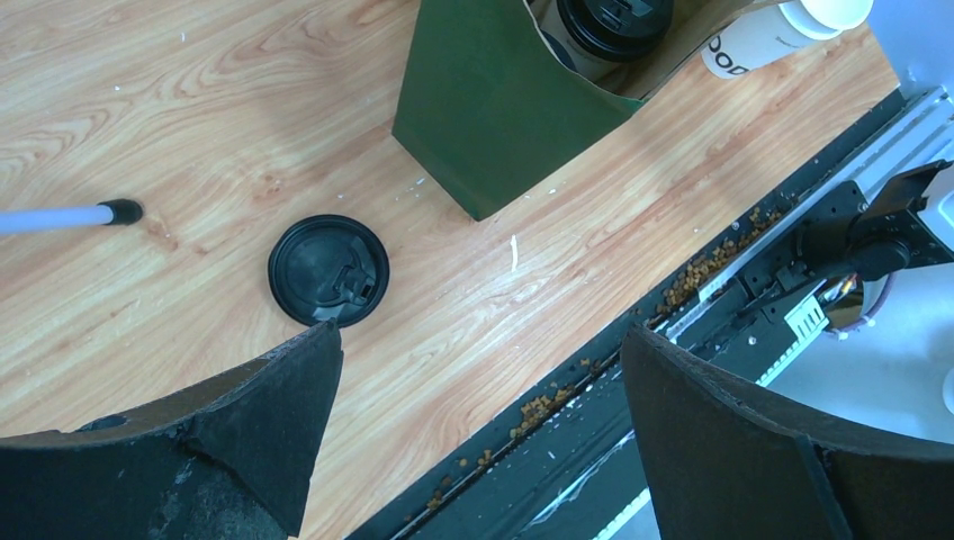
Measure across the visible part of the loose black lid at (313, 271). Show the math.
True size ≈ 9.3 cm
Opposite edges: (268, 271), (389, 271)
Size in the image = 389 - 268 = 121 px
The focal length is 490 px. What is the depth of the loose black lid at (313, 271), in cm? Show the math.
Distance = focal length · true size / size in the image = 490 · 9.3 / 121 = 37.7 cm
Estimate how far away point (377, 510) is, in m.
0.41
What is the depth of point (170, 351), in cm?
37.2
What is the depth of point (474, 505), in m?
0.43
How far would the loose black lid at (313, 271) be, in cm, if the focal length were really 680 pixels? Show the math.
Distance = focal length · true size / size in the image = 680 · 9.3 / 121 = 52.3 cm
